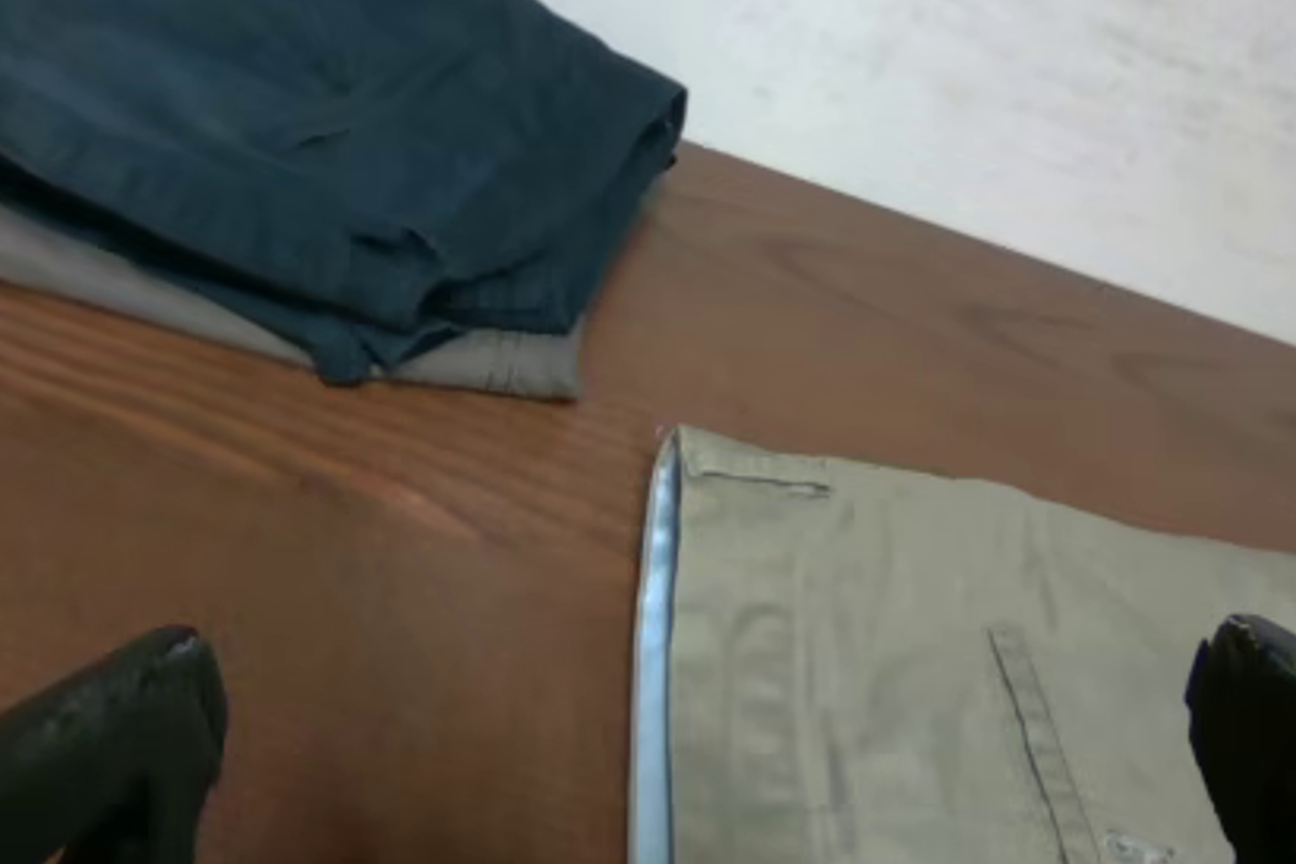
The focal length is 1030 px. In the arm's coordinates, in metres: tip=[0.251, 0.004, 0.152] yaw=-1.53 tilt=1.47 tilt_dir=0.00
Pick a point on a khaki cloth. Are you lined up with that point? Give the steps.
Khaki cloth: at (938, 629)
Going straight down, the gripper lands: below the picture
Gap right in the picture ≈ 0.129 m
Gap up in the picture ≈ 0.162 m
Picture right, in the arm's axes = (cos(yaw), sin(yaw)) = (cos(-1.53), sin(-1.53)) = (0.041, -0.999)
Picture up, in the arm's axes = (-sin(yaw), cos(yaw)) = (0.999, 0.041)
Move = gap right × picture right + gap up × picture up = 0.129 × (0.041, -0.999) + 0.162 × (0.999, 0.041) = (0.167, -0.122) m
Goal = tip + move = (0.251, 0.004) + (0.167, -0.122) = (0.418, -0.118) m
Length of the move = √(0.167² + (-0.122)²) = 0.207 m
Lined up (within 0.02 m)? 0.207 ≥ 0.02, so no
